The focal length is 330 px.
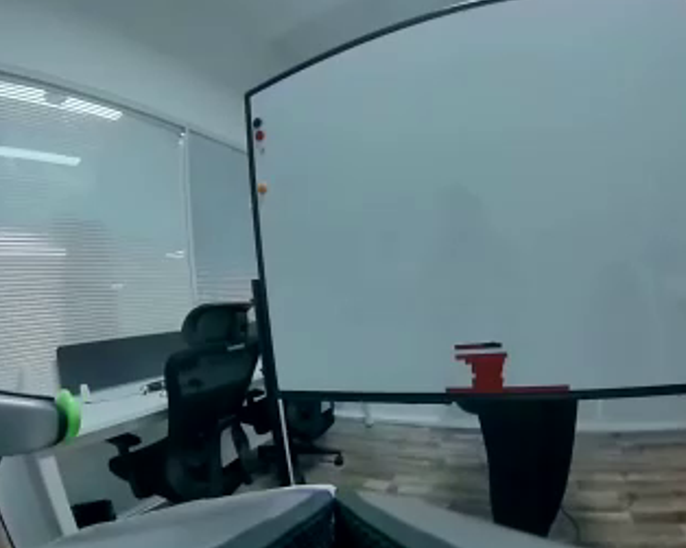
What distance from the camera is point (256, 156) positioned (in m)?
0.932

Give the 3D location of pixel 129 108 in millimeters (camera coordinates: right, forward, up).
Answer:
(-1306, 1797, 1087)

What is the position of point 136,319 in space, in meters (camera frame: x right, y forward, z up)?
(-1.169, 1.667, -0.229)

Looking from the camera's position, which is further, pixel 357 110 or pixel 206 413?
pixel 206 413

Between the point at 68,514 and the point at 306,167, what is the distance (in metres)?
1.320

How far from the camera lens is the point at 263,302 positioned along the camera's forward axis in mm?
890

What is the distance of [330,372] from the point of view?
789 mm

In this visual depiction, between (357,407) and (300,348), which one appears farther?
(357,407)

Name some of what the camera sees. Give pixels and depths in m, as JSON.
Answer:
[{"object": "whiteboard", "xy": [514, 191], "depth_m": 0.628}, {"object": "green ball", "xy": [68, 413], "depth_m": 0.126}]

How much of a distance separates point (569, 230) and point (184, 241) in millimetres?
2088

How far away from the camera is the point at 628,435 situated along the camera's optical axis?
171.6cm

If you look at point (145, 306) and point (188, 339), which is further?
point (145, 306)

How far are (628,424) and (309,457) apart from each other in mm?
2349

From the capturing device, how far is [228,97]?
2.599 metres

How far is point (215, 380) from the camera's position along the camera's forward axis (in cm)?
114.6

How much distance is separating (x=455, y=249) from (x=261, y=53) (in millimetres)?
3393

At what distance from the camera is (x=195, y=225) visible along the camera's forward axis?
2153mm

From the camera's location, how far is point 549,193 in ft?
1.962
